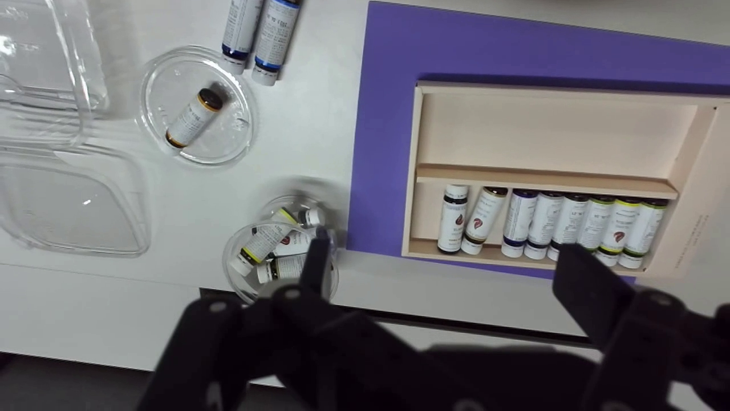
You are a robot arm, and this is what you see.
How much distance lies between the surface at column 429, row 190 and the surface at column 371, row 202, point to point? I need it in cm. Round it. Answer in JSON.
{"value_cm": 6}
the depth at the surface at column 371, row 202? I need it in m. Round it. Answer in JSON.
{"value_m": 0.45}
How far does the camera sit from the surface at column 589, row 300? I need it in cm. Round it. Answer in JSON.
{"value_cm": 14}
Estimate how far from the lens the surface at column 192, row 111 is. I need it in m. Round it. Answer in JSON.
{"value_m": 0.39}
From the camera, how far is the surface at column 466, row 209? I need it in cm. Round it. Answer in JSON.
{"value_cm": 43}
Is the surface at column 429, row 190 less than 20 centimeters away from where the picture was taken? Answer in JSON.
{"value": false}
